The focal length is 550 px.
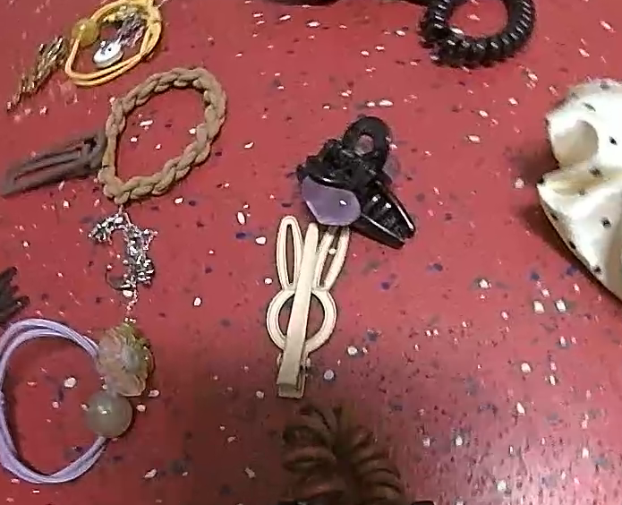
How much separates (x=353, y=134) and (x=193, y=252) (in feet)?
0.203

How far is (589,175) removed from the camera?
0.443 ft

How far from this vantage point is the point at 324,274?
0.534 feet

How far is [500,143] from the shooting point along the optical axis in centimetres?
17.7

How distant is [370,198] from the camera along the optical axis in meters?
0.160

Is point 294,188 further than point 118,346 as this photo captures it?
Yes

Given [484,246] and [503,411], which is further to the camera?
[484,246]

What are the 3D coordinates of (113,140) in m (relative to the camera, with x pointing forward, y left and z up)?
(0.198, 0.074, 0.045)

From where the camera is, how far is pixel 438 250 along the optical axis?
161 mm

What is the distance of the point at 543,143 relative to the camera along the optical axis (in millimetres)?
175

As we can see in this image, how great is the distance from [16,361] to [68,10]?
20.3cm

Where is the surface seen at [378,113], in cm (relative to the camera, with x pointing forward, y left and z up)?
(18.9, -2.2, 4.9)

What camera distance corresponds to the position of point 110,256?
0.180 m

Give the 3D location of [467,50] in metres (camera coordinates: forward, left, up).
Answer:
(0.188, -0.054, 0.076)

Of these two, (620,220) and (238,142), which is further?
(238,142)

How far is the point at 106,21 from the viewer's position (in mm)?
244

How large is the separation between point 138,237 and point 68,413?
0.061 m

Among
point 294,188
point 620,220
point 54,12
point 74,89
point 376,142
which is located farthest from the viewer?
point 54,12

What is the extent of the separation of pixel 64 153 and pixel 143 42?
62mm

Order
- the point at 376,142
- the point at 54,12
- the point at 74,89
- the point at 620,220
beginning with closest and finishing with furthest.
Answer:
the point at 620,220
the point at 376,142
the point at 74,89
the point at 54,12

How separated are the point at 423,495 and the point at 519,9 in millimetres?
184

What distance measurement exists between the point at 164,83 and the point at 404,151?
0.327 feet

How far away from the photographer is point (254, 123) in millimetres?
196
